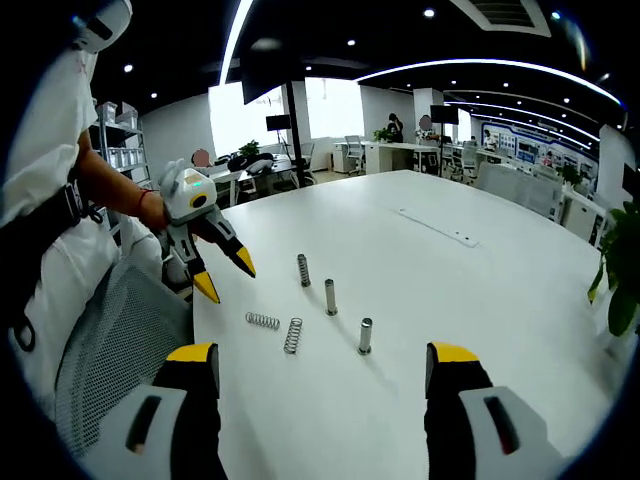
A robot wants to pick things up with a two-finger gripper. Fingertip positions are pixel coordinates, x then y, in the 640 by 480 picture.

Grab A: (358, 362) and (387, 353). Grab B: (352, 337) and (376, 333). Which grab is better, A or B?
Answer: B

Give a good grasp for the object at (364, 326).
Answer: [[341, 335], [389, 341]]

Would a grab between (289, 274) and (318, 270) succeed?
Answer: Yes

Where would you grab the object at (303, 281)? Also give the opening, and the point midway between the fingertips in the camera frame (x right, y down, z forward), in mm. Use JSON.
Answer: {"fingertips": [[292, 272], [314, 271]], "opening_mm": 37, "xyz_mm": [-33, 40, 342]}

